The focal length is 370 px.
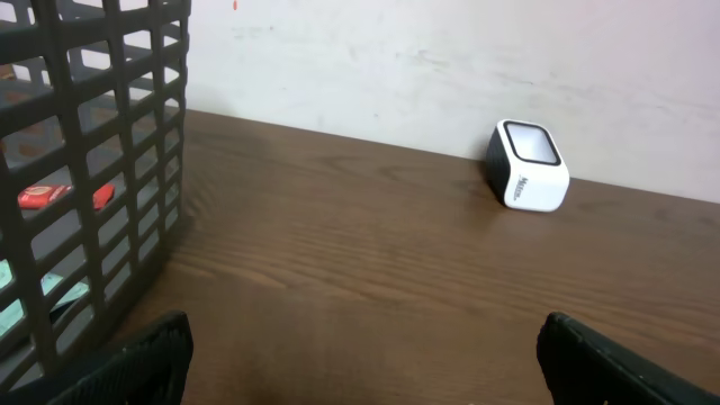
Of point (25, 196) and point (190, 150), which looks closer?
point (25, 196)

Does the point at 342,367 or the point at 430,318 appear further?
the point at 430,318

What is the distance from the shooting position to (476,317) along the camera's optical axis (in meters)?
0.325

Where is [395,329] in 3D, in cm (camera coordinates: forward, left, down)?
(29.9, -2.7, 10.3)

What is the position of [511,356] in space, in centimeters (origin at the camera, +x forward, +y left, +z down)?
(29.7, -12.2, 12.5)

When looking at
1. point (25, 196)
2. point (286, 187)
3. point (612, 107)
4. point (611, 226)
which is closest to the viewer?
point (25, 196)

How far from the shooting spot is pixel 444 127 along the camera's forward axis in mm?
594

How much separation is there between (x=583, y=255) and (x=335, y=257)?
0.301 m

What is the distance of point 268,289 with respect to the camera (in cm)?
30.9

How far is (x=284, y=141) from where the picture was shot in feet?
1.802

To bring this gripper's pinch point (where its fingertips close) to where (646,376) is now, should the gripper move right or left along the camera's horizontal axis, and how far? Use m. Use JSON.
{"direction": "right", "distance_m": 0.051}

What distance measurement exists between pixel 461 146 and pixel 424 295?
1.133 ft

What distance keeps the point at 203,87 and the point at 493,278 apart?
0.511m

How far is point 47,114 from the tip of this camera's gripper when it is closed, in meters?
0.135

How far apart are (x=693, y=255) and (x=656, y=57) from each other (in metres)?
0.285

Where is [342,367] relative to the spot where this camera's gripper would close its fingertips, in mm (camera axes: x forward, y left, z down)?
(168, 13, 85)

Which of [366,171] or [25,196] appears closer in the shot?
[25,196]

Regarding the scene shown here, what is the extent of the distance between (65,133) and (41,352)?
0.101 m

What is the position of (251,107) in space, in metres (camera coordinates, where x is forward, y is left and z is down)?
(0.593, 0.180, -0.156)

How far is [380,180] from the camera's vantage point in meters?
0.501

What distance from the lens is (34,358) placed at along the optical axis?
0.524ft

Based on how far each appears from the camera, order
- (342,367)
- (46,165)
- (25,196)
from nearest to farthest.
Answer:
(46,165), (342,367), (25,196)

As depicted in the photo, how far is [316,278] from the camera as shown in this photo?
330 millimetres

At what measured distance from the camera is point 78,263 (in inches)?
7.27

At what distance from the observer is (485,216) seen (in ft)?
1.550

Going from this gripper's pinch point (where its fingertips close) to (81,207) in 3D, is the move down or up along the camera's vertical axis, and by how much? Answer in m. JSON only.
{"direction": "up", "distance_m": 0.032}

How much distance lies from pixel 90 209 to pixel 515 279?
14.27 inches
